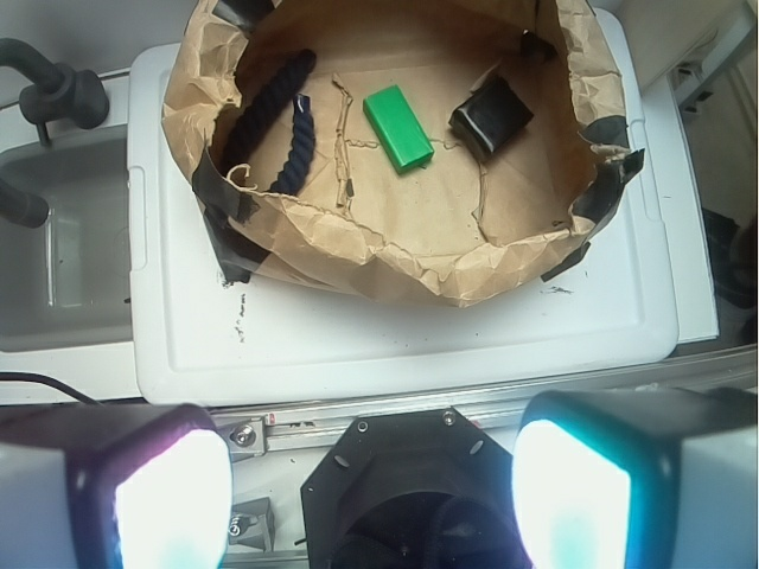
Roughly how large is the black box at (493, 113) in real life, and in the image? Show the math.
Actual size ≈ 4.9 cm
Edge pixels: (463, 141), (515, 95)
Size in the image = √((515 - 463)² + (141 - 95)²) = 69 px
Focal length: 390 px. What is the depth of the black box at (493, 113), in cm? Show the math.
Distance = focal length × actual size / size in the image = 390 × 4.9 / 69 = 27.7 cm
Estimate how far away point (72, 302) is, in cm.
30.9
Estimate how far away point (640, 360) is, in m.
0.281
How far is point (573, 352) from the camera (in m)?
0.283
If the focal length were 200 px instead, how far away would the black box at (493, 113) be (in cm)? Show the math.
Distance = focal length × actual size / size in the image = 200 × 4.9 / 69 = 14.2 cm
